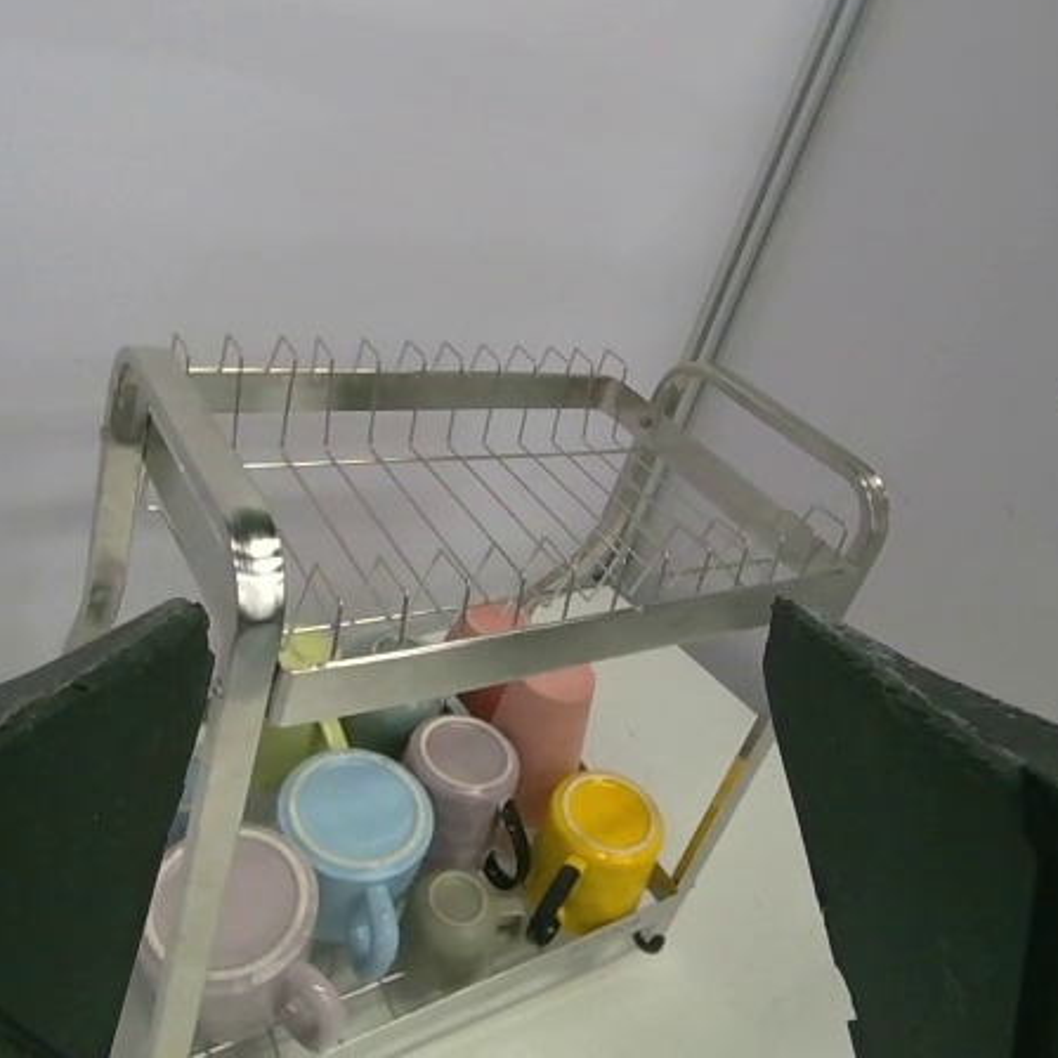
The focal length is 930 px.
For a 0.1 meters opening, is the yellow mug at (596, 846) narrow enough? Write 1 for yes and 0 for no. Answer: 1
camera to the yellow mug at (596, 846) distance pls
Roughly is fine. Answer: 0.62 meters.
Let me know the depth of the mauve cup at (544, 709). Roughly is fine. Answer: Around 0.68 meters.
